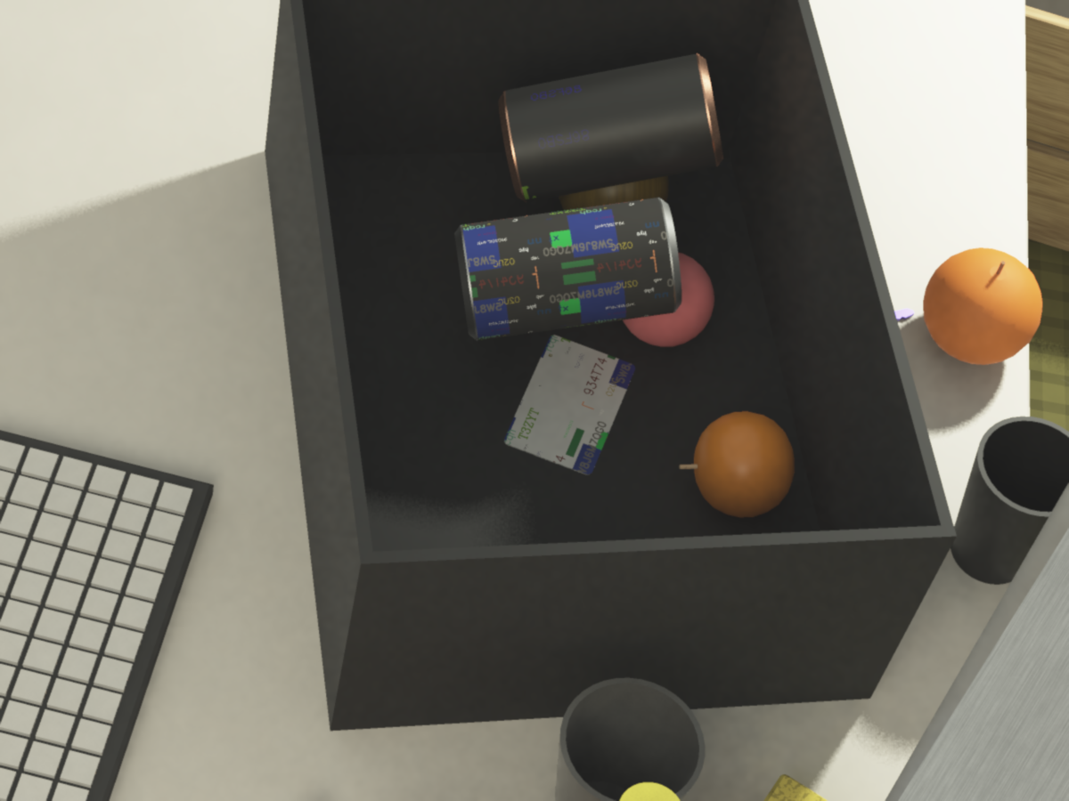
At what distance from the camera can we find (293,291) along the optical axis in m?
1.471

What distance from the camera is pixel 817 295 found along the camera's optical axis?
148.2 cm

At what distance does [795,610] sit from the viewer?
52.68 inches

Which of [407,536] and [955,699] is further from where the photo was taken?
[407,536]

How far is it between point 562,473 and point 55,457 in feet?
0.937

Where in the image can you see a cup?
(1023, 478)

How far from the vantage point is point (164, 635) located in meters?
1.387

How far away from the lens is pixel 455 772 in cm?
137.1

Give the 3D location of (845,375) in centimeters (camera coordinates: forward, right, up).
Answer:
(143.8, 17.2, 1.4)

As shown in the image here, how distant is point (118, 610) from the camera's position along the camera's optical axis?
1381 mm

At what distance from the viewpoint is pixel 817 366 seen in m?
1.487

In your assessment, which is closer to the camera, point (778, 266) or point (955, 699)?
point (955, 699)

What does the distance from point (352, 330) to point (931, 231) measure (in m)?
0.381

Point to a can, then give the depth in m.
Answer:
(568, 268), 1.445 m

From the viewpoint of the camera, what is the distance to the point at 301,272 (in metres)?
1.430

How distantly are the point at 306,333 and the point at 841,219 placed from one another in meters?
0.301

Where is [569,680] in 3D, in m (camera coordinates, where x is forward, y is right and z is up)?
(1.366, 0.018, -0.147)

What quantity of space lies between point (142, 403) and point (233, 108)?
23.1 cm
